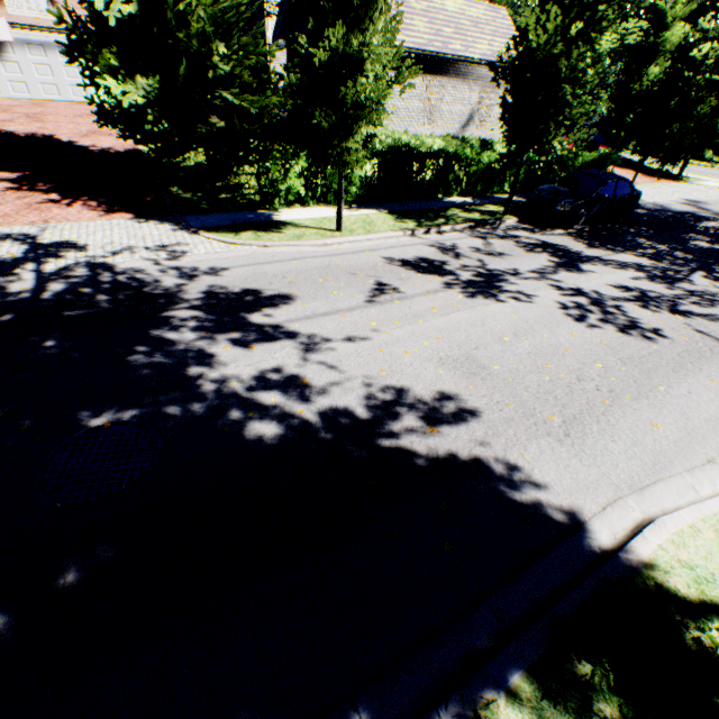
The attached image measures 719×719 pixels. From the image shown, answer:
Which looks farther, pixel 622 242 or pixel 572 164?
pixel 572 164

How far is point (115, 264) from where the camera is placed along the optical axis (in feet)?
25.7

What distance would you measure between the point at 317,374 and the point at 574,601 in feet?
12.7

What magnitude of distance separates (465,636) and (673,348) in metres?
6.80

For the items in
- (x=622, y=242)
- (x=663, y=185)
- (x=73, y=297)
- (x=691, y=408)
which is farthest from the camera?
(x=663, y=185)

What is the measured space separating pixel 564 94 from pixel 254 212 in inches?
378

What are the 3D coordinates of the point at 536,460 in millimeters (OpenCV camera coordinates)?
(2186, 1242, 4441)

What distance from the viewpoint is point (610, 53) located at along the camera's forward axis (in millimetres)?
77562

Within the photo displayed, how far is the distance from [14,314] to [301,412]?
5434mm

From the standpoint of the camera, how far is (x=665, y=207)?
1742cm

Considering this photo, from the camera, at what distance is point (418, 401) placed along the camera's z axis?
201 inches

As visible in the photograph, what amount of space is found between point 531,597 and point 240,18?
14.6 metres

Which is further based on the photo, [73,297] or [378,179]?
[378,179]

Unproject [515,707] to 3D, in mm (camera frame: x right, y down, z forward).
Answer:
(1092, 2441, 2523)

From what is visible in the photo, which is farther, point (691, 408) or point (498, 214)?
point (498, 214)

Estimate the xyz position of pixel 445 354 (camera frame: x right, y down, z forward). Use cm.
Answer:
(146, -9, 610)

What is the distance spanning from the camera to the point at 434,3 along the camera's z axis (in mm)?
15977

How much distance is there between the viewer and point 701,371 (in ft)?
20.4

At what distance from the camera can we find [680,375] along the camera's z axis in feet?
19.9

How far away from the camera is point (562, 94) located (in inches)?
401

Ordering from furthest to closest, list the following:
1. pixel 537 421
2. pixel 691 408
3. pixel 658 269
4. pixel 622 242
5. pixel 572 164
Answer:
pixel 572 164, pixel 622 242, pixel 658 269, pixel 691 408, pixel 537 421

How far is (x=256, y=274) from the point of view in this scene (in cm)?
800

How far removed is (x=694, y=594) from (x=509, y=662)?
6.33 feet
